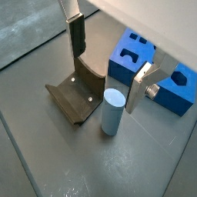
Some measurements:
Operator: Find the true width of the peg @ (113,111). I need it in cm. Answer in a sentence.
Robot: The real width of the peg @ (113,111) is roughly 4.0 centimeters.
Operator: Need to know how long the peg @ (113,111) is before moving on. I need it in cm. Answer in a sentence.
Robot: The longest visible dimension of the peg @ (113,111) is 10.0 centimeters.
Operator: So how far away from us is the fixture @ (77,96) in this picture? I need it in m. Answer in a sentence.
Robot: The camera is separated from the fixture @ (77,96) by 0.339 meters.
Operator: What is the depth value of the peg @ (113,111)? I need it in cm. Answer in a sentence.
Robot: The z-distance from the camera to the peg @ (113,111) is 22.7 centimeters.
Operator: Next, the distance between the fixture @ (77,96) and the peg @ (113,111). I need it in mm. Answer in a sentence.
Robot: The fixture @ (77,96) and the peg @ (113,111) are 143 millimeters apart.
